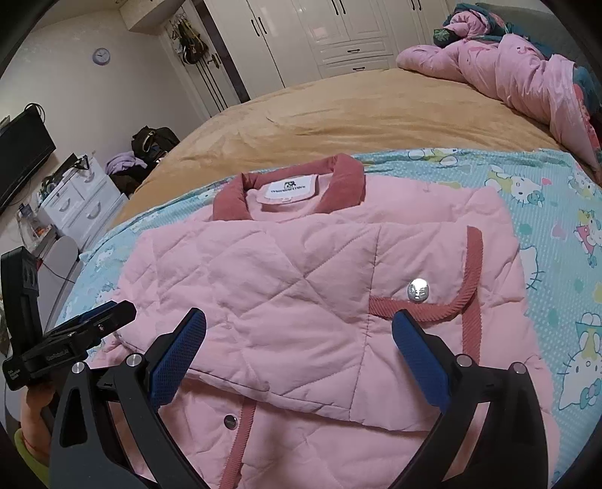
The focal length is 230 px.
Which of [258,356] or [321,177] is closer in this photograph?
[258,356]

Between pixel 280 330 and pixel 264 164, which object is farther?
pixel 264 164

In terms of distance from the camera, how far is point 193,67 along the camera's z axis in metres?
2.04

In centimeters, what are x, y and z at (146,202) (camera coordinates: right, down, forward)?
(-48.7, -14.4, 61.3)

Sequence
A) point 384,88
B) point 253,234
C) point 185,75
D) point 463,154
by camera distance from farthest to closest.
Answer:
point 185,75 → point 384,88 → point 463,154 → point 253,234

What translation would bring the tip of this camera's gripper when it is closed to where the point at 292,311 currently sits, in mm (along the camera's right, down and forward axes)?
(-6, 8, 28)

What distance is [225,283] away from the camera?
184mm

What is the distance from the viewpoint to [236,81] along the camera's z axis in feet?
6.57

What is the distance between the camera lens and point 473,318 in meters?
0.10

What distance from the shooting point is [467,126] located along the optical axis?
373 millimetres

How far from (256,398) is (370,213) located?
18.5 centimetres

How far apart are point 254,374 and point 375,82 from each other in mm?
1165

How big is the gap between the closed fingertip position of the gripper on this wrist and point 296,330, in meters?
0.03

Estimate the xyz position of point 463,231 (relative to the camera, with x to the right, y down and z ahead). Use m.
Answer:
(0.114, -0.011, 0.131)

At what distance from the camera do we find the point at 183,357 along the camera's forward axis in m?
0.08

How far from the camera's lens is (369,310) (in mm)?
146

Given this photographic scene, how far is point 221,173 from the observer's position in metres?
0.52

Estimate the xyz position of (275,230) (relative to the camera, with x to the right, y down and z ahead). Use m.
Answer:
(-0.020, -0.015, 0.203)

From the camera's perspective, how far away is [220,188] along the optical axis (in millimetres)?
464

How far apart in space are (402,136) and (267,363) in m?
0.46

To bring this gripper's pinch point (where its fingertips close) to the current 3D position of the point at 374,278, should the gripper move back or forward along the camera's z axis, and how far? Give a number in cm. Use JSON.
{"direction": "forward", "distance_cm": 2.1}

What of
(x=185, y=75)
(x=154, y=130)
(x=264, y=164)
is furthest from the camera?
(x=185, y=75)

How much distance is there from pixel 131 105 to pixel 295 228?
8.652ft

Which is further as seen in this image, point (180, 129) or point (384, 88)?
point (180, 129)

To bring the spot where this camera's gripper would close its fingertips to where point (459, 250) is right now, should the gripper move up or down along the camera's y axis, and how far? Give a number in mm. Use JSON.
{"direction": "up", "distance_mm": 35}

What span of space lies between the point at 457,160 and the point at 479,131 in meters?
0.19

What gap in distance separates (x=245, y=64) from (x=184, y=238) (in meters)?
2.43
